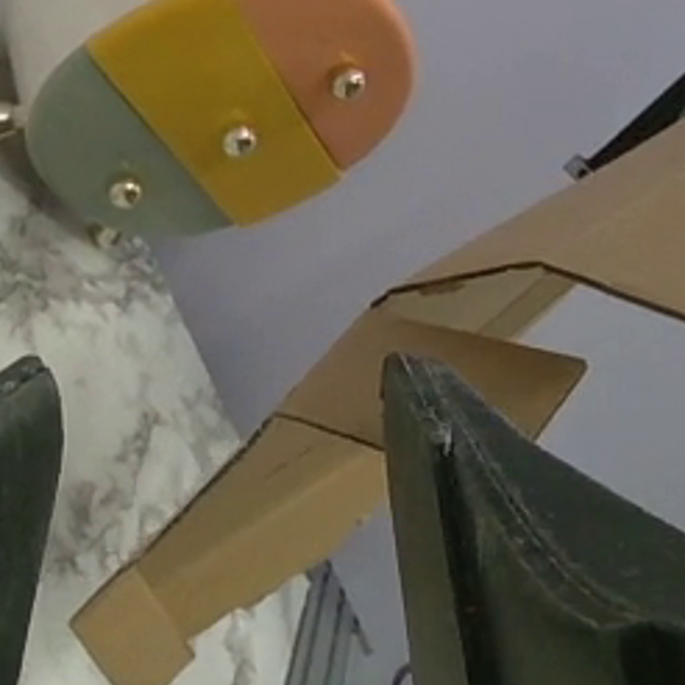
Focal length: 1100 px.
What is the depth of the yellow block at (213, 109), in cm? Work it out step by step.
Real size ≈ 7.8 cm
Endpoints: (163, 141), (274, 72)
Size in the image = √((274 - 163)² + (141 - 72)²) = 131 px
Distance = focal length · real size / size in the image = 1100 · 7.8 / 131 = 65.5 cm
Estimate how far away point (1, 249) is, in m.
0.613
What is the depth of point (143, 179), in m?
0.678
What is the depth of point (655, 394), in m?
0.877
